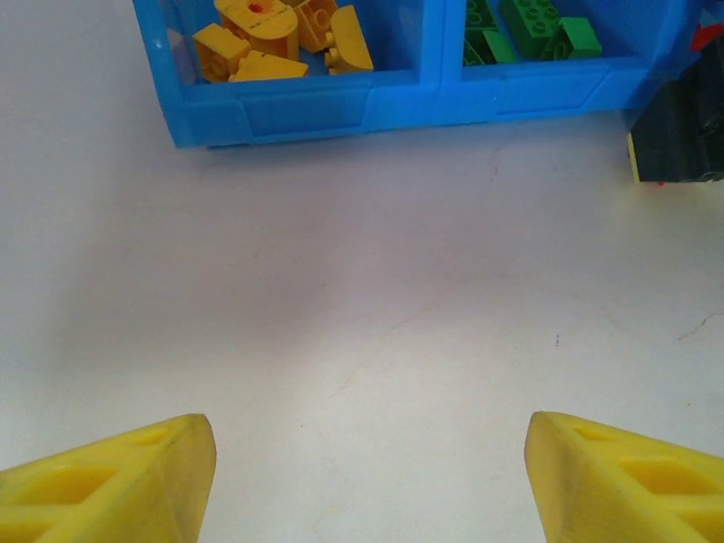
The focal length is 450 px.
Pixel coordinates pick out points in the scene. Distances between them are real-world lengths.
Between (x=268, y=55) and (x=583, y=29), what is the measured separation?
0.209m

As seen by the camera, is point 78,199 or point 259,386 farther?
point 78,199

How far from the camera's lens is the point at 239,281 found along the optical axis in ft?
0.805

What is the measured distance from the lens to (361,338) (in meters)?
0.237

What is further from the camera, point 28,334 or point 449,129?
point 449,129

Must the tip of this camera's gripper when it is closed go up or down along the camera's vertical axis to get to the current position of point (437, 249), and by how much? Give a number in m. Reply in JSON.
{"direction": "up", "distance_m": 0.048}

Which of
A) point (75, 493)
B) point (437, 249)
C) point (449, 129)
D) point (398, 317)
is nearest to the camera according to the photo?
point (75, 493)

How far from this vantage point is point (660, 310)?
0.861ft

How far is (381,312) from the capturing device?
0.245 metres

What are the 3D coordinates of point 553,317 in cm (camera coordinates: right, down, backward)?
(10.9, 2.7, -25.4)

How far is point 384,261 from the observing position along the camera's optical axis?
25.9cm

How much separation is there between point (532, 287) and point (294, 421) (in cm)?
15.4

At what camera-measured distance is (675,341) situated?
0.834 feet

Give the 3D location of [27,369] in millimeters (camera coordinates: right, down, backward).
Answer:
(-163, 48, -214)

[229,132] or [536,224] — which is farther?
[536,224]

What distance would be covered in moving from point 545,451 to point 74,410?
213mm

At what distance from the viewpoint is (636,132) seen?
283 mm

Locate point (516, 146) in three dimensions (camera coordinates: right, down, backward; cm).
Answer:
(10.8, -8.7, -31.0)

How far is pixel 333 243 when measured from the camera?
0.857 feet

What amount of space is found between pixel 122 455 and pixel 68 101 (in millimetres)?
303

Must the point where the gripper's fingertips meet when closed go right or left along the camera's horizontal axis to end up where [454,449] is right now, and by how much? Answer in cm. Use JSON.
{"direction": "right", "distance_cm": 4.3}

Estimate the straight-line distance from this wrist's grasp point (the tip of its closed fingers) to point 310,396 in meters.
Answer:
0.133

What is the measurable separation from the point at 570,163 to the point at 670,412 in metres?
0.168

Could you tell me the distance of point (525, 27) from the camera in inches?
13.21

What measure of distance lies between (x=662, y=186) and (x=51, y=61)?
1.421 feet

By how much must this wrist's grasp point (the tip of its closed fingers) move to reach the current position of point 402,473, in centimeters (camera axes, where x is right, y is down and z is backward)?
(1.7, 6.1, -11.6)

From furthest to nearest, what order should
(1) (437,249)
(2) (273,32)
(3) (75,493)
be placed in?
1. (2) (273,32)
2. (1) (437,249)
3. (3) (75,493)
